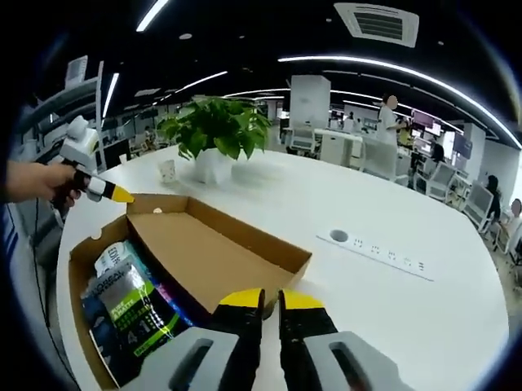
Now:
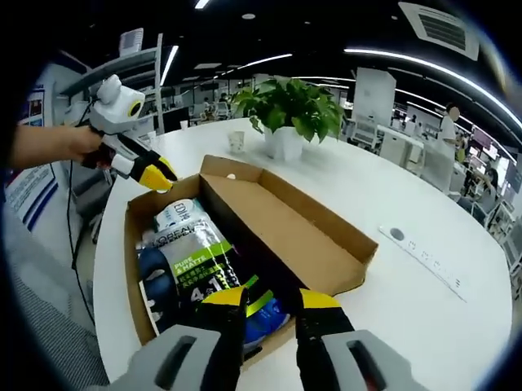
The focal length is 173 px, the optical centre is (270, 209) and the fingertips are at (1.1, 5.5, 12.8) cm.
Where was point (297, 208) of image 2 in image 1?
[225, 233]
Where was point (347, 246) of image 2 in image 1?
[279, 261]
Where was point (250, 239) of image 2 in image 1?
[169, 277]
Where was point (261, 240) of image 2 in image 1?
[173, 278]
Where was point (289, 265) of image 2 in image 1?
[199, 300]
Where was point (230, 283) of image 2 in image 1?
[156, 323]
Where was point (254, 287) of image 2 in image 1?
[177, 324]
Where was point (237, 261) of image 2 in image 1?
[160, 301]
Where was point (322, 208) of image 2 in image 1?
[249, 228]
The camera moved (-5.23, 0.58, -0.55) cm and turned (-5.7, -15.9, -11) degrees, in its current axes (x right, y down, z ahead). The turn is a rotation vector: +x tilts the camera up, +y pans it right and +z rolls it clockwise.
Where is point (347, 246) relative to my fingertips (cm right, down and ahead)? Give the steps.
In image 1: (279, 261)
Lens distortion: too large to triangulate
Depth by eye ≈ 25.4 cm
Right of the camera ≈ 12.6 cm
Down from the camera ≈ 6.0 cm
From the fingertips = (right, down, depth) - fingertips = (12.6, 6.0, 25.4) - (1.1, 5.5, 12.8) = (11.5, 0.5, 12.6) cm
If I closed now, would that point be between the fingertips? no
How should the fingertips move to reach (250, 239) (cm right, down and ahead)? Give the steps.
In image 1: (169, 277)
Lens distortion: too large to triangulate
Depth by eye ≈ 19.4 cm
Right of the camera = (x - centre x) × depth / focal length = (250 - 270) × 19.4 / 173 = -2.2 cm
Down from the camera = (y - centre y) × depth / focal length = (239 - 209) × 19.4 / 173 = 3.4 cm
From the fingertips = (right, down, depth) - fingertips = (-2.2, 3.4, 19.4) - (1.1, 5.5, 12.8) = (-3.3, -2.1, 6.6) cm
If I closed now, would that point be between the fingertips? no
